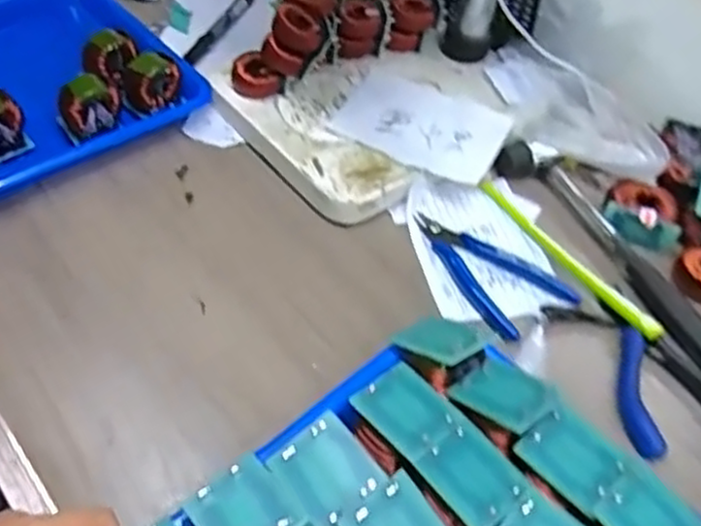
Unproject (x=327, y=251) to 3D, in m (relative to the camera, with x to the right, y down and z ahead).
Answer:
(-0.021, -0.010, 0.556)

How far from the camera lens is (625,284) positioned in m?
0.571

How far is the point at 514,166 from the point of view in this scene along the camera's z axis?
2.020 feet

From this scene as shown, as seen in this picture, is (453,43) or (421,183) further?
(453,43)

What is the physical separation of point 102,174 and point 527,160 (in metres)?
0.351

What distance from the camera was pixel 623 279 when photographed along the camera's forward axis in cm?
57.2

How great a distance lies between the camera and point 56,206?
1.747 ft

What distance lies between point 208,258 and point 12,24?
1.107 ft

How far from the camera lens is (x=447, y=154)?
0.593m

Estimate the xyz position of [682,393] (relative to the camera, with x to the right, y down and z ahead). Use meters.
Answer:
(0.208, 0.081, 0.511)

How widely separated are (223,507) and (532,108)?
0.441 metres

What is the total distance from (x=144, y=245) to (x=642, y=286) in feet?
1.207

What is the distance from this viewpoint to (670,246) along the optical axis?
585mm

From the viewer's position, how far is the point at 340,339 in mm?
530

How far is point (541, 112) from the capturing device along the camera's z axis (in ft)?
2.118

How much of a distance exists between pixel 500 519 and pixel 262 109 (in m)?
0.369

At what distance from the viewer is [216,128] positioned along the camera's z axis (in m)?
0.601

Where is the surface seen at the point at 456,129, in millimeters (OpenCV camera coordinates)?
(84, -113, 610)

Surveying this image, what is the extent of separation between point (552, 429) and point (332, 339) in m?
0.170
